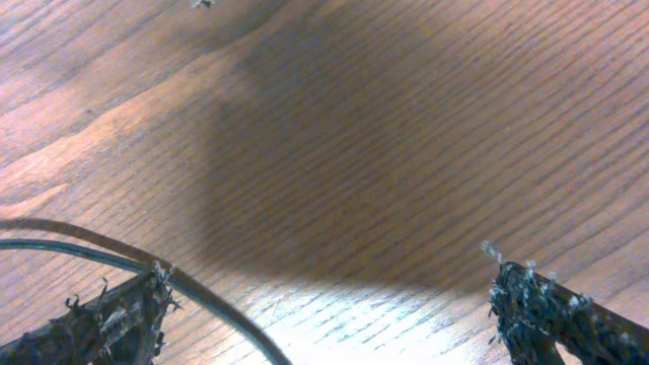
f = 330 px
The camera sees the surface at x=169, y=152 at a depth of 15.2 centimetres.
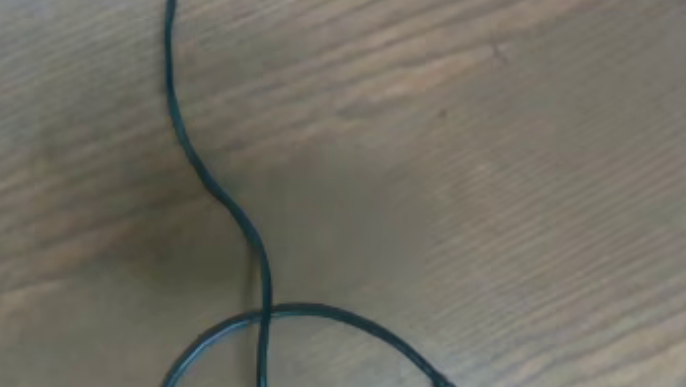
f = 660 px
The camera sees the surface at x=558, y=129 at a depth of 36.2 centimetres.
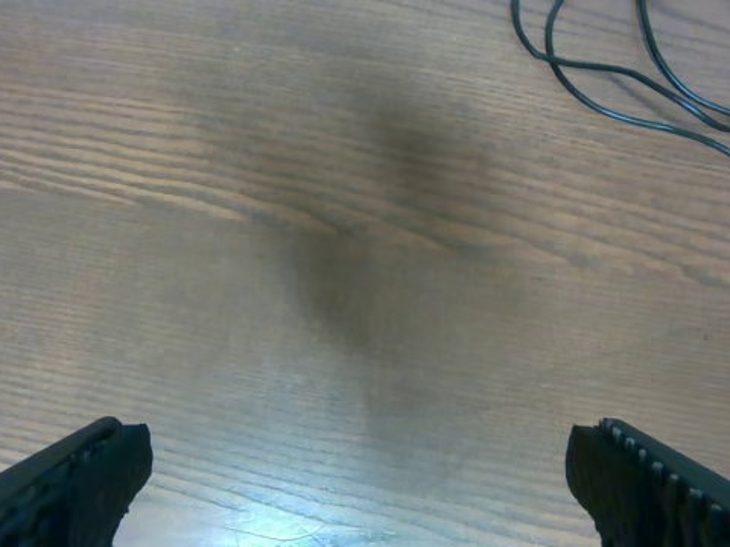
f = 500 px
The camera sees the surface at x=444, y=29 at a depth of 38.6 centimetres.
